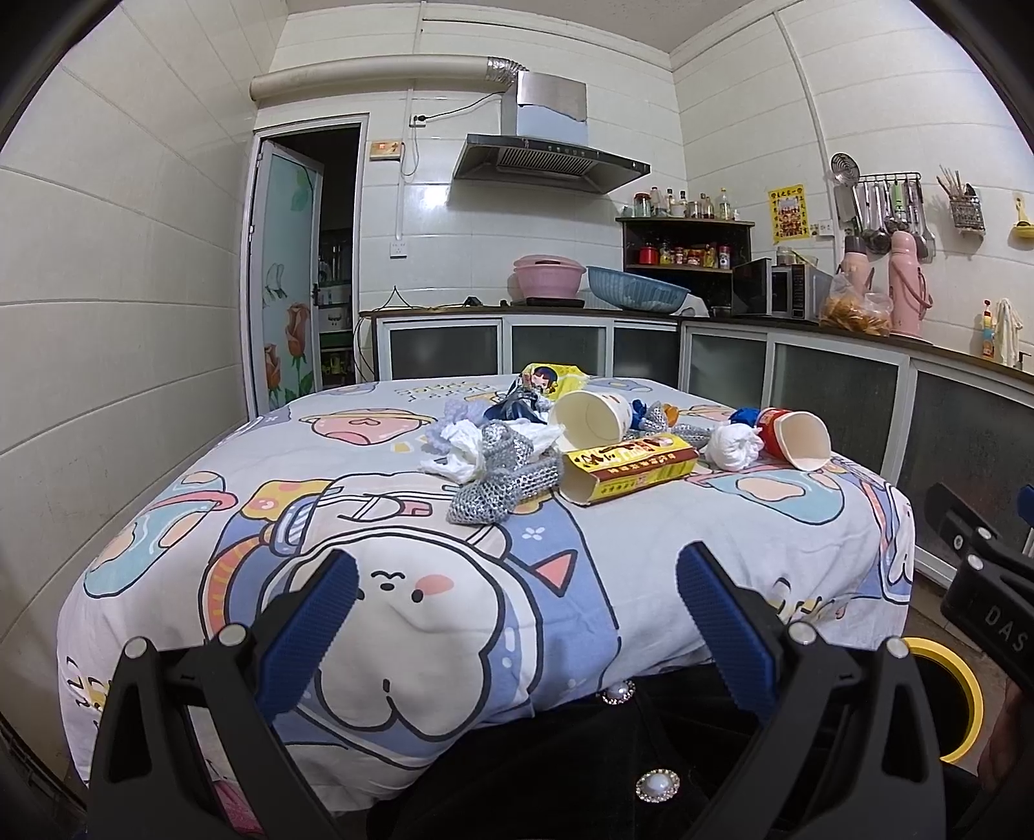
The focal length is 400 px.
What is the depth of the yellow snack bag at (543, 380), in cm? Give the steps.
Actual size ≈ 8.5 cm
Opposite edges: (522, 378), (584, 385)
Size in pixels = √((584 - 522)² + (385 - 378)²) = 62 px
Depth = focal length · actual size / size in pixels = 400 · 8.5 / 62 = 54.8 cm
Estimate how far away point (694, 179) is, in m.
2.055
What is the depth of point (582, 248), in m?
2.118
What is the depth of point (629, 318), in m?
1.688
